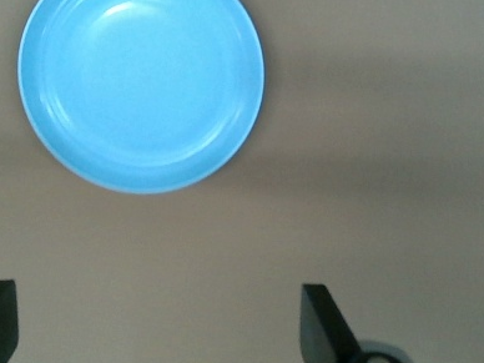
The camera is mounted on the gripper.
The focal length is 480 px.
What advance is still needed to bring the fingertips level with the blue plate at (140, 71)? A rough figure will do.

It's 26 centimeters.

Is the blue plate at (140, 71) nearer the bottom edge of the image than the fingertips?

No.

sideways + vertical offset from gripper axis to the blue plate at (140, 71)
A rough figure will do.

Move the gripper 3 centimeters to the left and 7 centimeters up.

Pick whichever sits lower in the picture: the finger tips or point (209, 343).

Point (209, 343) is lower in the picture.

